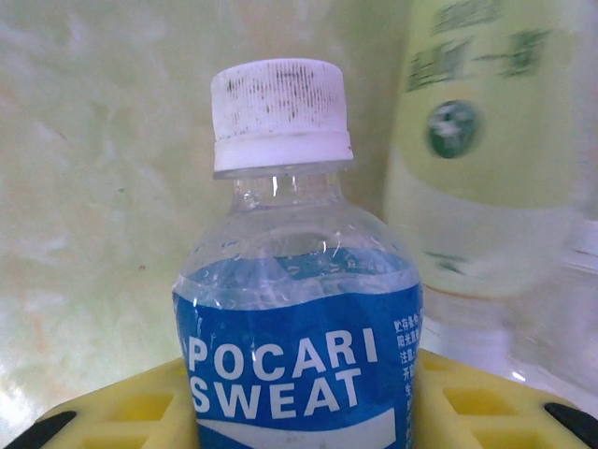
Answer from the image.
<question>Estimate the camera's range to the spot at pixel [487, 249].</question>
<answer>10.3 cm</answer>
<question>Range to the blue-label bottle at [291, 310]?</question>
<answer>5.8 cm</answer>
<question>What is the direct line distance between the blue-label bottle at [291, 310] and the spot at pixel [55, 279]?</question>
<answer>10.5 cm</answer>
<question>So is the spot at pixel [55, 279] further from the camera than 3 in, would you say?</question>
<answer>Yes</answer>
